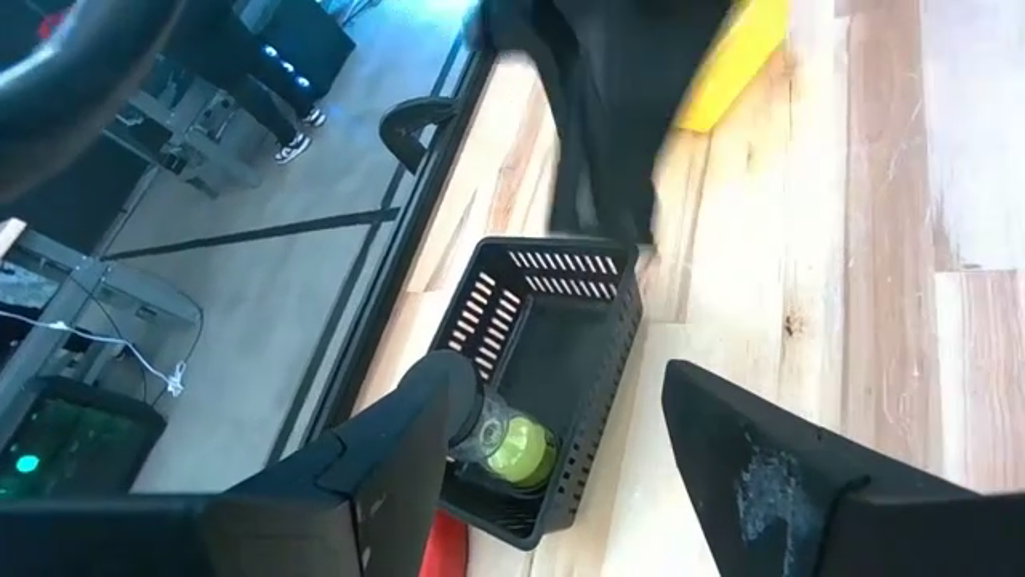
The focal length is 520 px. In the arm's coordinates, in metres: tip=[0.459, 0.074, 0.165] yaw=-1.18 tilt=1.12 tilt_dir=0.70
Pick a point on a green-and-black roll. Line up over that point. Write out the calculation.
Green-and-black roll: pixel (510, 454)
Going straight down, the gripper lands at: (752, 546)
Offset right in the image ≈ -0.097 m
Offset up in the image ≈ 0.049 m
Image right, in the arm's axes = (cos(yaw), sin(yaw)) = (cos(-1.18), sin(-1.18)) = (0.381, -0.925)
Image up, in the arm's axes = (-sin(yaw), cos(yaw)) = (0.925, 0.381)
Move = offset right × image right + offset up × image up = -0.097 × (0.381, -0.925) + 0.049 × (0.925, 0.381) = (0.008, 0.108) m
New position = tip + move = (0.459, 0.074) + (0.008, 0.108) = (0.467, 0.182) m
Distance to move = √(0.008² + 0.108²) = 0.108 m
Lined up before the move (within 0.02 m)? 0.108 ≥ 0.02, so no
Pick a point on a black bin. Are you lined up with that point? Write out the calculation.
Black bin: pixel (545, 377)
Going straight down, the gripper lands at: (752, 546)
Offset right in the image ≈ -0.093 m
Offset up in the image ≈ 0.106 m
Image right, in the arm's axes = (cos(yaw), sin(yaw)) = (cos(-1.18), sin(-1.18)) = (0.381, -0.925)
Image up, in the arm's axes = (-sin(yaw), cos(yaw)) = (0.925, 0.381)
Move = offset right × image right + offset up × image up = -0.093 × (0.381, -0.925) + 0.106 × (0.925, 0.381) = (0.063, 0.126) m
New position = tip + move = (0.459, 0.074) + (0.063, 0.126) = (0.522, 0.200) m
Distance to move = √(0.063² + 0.126²) = 0.141 m
Lined up (within 0.02 m)? 0.141 ≥ 0.02, so no
